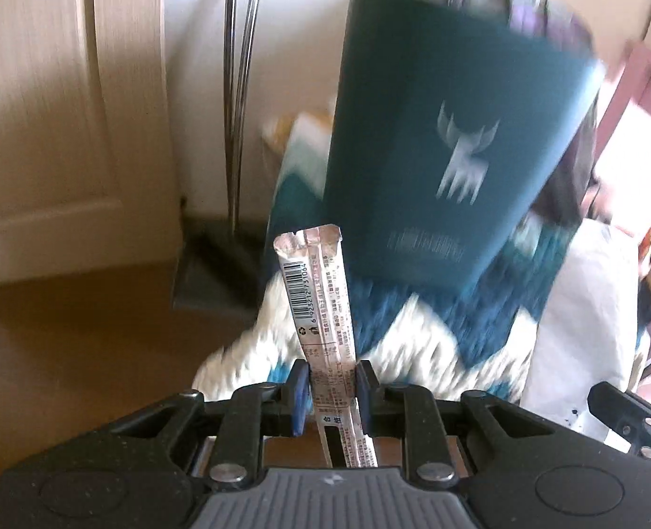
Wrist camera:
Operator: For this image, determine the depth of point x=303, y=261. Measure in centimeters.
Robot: 13 cm
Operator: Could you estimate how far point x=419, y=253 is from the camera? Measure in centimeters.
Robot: 34 cm
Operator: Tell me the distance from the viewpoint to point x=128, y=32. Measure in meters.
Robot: 0.43 m
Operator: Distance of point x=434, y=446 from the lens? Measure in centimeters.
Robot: 7 cm
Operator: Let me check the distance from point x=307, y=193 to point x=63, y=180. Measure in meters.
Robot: 0.55 m
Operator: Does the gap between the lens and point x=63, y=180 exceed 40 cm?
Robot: yes
